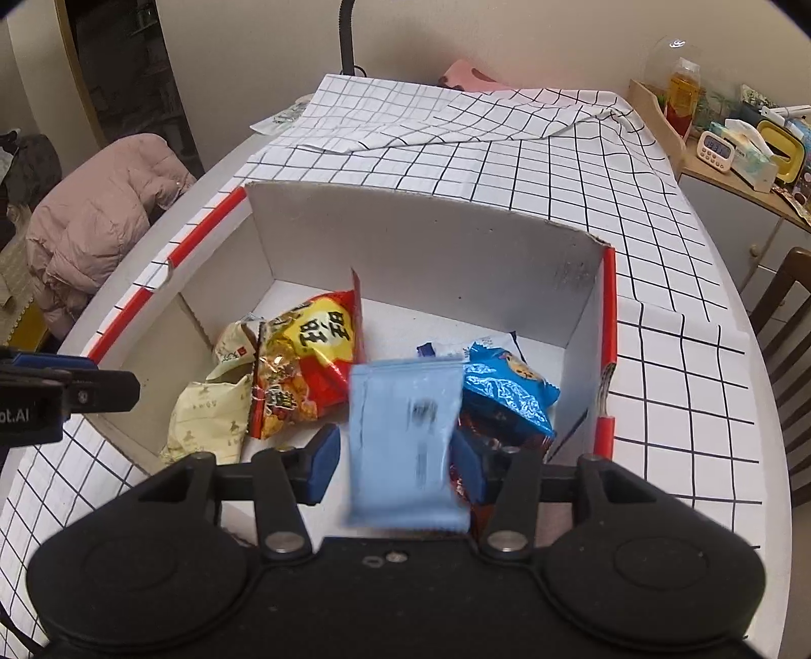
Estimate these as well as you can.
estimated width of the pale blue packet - 39mm.
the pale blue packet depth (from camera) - 148mm.
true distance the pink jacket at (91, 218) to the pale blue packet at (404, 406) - 975mm.
